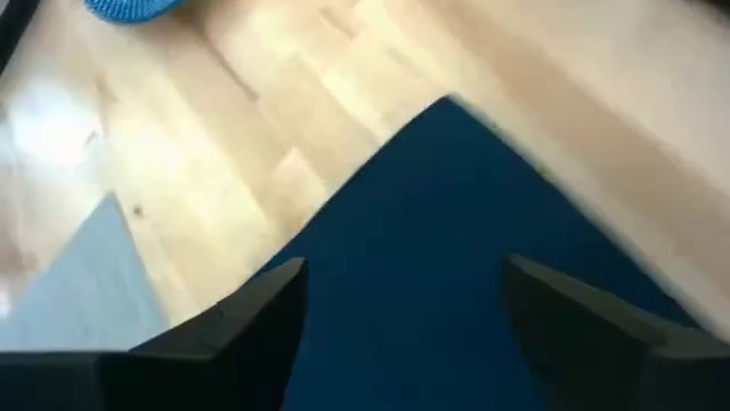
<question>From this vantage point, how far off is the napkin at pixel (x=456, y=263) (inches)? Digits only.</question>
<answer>7.4</answer>
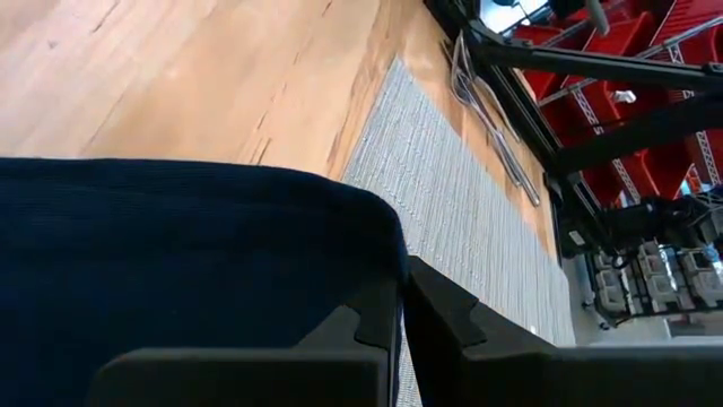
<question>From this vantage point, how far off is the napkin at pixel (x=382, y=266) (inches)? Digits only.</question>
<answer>3.8</answer>
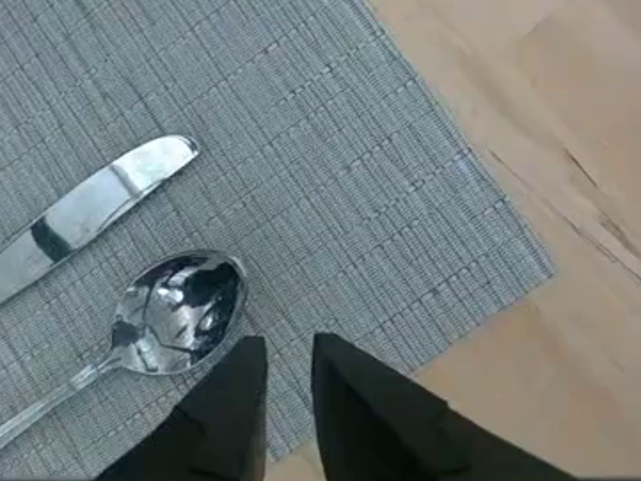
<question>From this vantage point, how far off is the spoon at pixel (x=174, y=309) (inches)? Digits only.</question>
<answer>7.9</answer>
